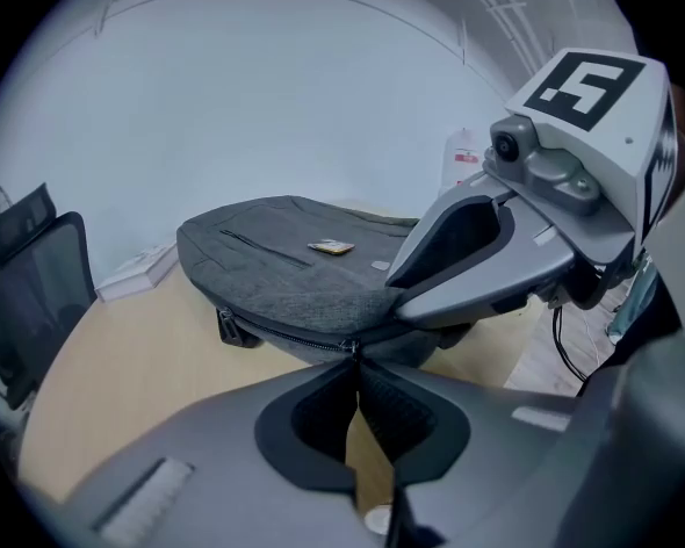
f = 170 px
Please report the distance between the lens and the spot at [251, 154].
68.3 centimeters
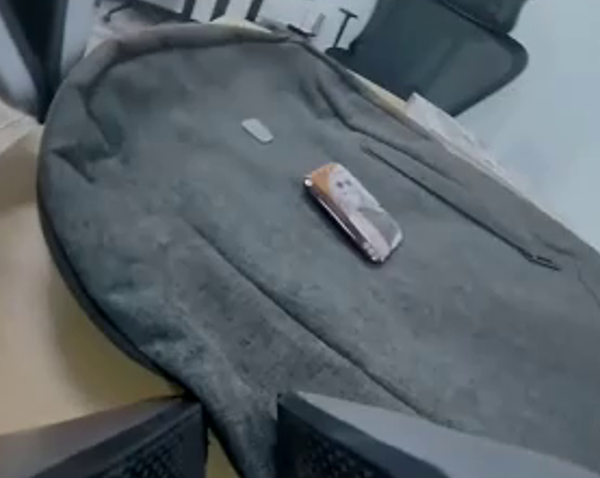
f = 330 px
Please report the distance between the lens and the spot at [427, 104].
55.5 centimeters
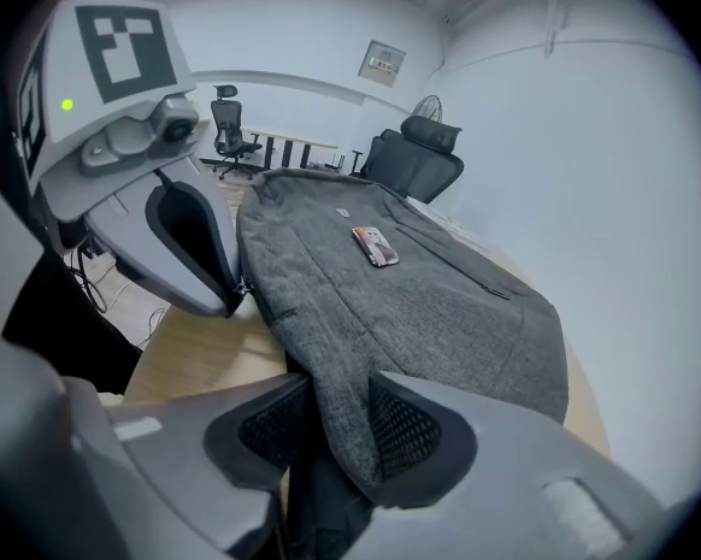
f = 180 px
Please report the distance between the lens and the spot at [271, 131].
114.4 centimeters
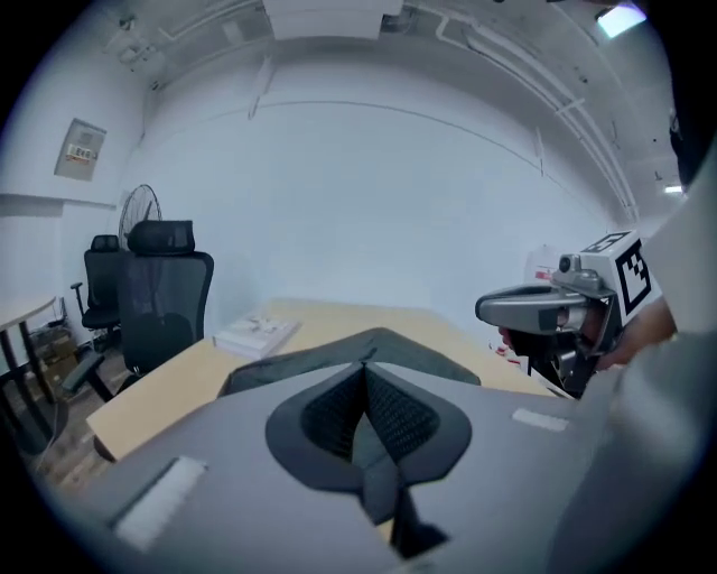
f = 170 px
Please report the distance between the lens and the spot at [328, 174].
90.1 centimeters
